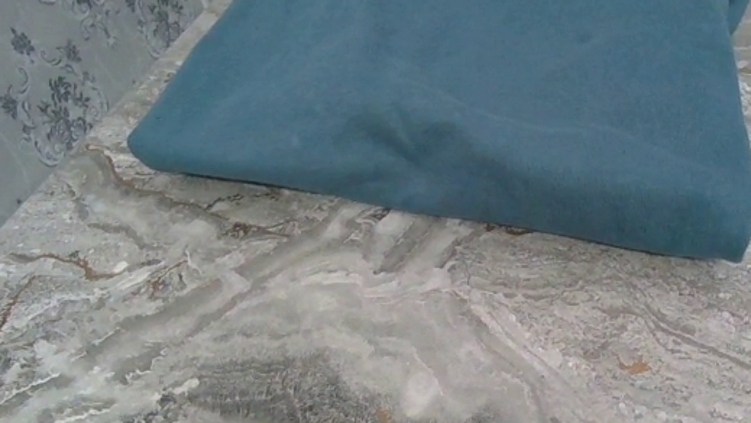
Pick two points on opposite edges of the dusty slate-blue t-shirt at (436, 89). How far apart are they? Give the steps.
Real span: about 21.3 cm
Edge pixels: (173, 79), (740, 101)
Span in pixels = sqrt((740 - 173)^2 + (101 - 79)^2) = 567 px
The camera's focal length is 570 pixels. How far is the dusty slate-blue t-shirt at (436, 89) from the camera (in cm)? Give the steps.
Distance from the camera = focal length * real span / span in pixels = 570 * 21.3 / 567 = 21.4 cm
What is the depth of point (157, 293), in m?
0.20
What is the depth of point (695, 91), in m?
0.20
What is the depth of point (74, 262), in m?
0.21
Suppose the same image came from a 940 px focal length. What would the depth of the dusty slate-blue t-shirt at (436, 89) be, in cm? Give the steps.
Distance from the camera = focal length * real span / span in pixels = 940 * 21.3 / 567 = 35.3 cm
